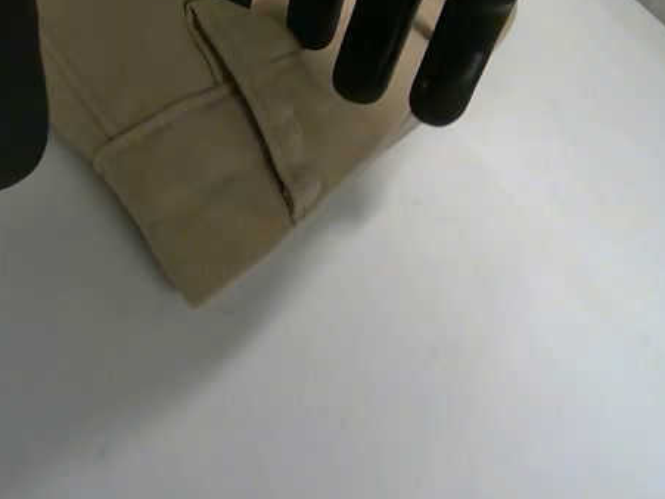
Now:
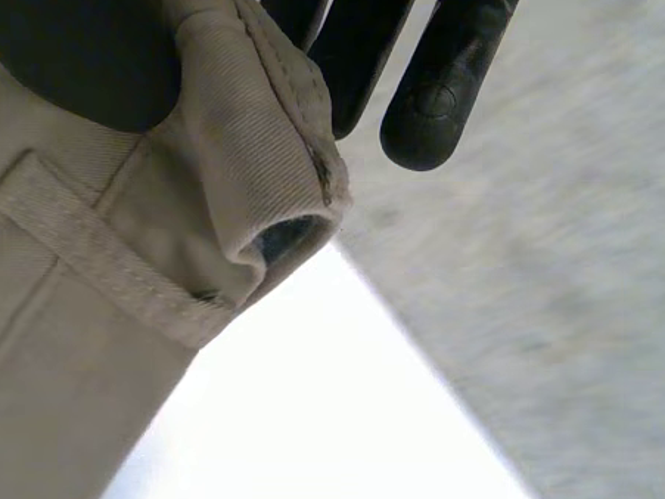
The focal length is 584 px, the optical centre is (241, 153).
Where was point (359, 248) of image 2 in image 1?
out of view
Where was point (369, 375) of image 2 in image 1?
[641, 35]
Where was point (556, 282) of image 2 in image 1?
out of view
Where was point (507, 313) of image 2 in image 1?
out of view
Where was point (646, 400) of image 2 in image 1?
out of view
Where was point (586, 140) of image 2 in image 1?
out of view
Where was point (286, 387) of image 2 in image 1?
[584, 26]
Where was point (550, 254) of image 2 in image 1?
out of view
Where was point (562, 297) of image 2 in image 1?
out of view
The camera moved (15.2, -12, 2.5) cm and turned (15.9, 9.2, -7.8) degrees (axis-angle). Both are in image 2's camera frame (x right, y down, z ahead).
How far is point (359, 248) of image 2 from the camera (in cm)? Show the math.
Same point in image 1: out of view, so can't triangulate
Estimated depth ≈ 69.3 cm
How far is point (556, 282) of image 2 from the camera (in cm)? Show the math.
Same point in image 1: out of view, so can't triangulate
Estimated depth ≈ 58.6 cm
